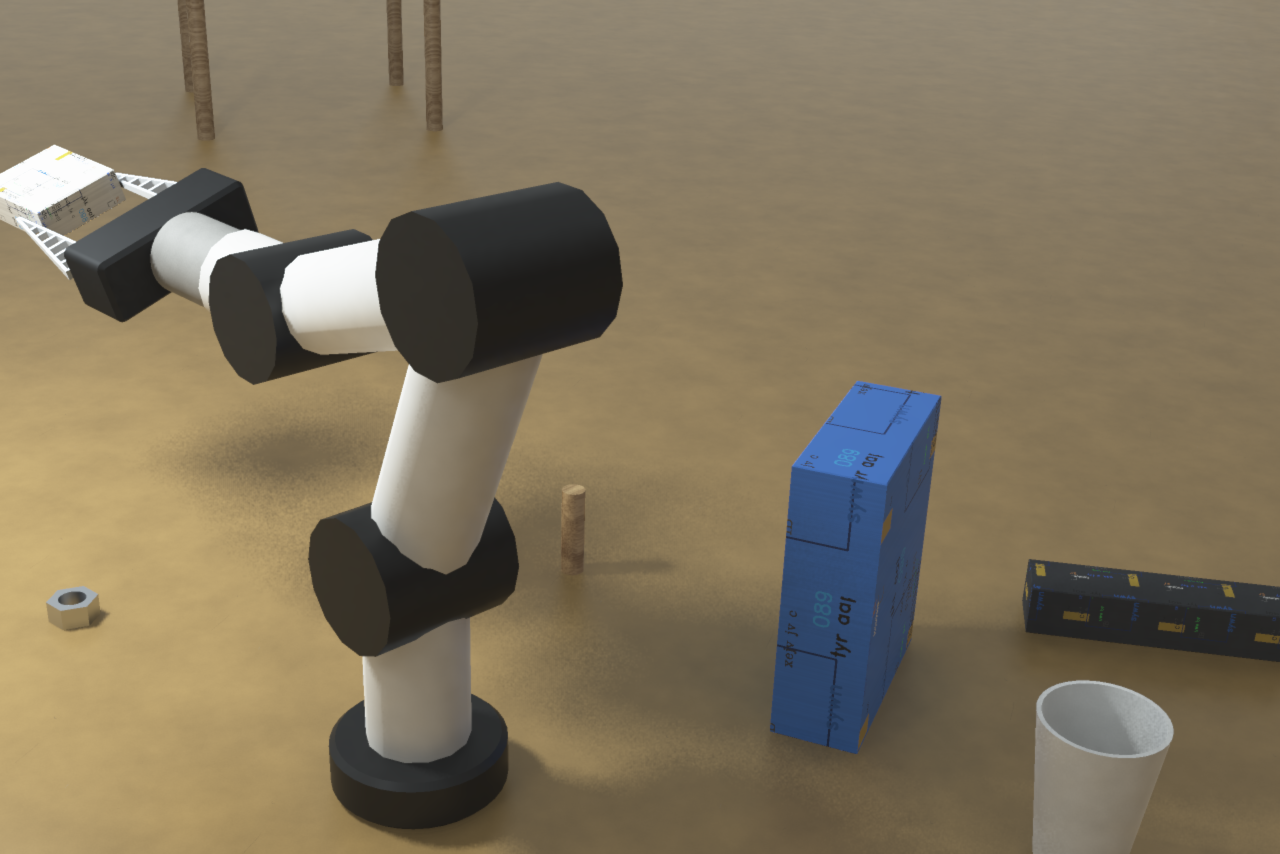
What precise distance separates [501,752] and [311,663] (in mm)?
209

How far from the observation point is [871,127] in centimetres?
274.4

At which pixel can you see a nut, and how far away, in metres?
(73, 608), 1.125 metres

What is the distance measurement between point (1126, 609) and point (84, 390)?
102.3 centimetres

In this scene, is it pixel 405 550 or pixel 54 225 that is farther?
pixel 54 225

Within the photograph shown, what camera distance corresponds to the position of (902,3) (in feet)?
13.564

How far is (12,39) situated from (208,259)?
2541 mm

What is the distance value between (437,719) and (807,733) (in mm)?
259

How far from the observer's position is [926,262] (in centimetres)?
202.2

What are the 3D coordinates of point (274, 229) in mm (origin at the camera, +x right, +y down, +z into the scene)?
(-495, -268, 2057)

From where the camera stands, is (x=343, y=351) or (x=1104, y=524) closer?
(x=343, y=351)

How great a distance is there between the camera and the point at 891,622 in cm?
105.2

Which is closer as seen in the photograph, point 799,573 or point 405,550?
point 405,550

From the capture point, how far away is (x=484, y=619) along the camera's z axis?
1.163m

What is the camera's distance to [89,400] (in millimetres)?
1515

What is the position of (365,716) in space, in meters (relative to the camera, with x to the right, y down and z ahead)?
(-0.174, 0.183, 0.960)

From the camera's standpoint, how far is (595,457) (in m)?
1.434

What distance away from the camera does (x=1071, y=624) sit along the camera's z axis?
116.2 cm
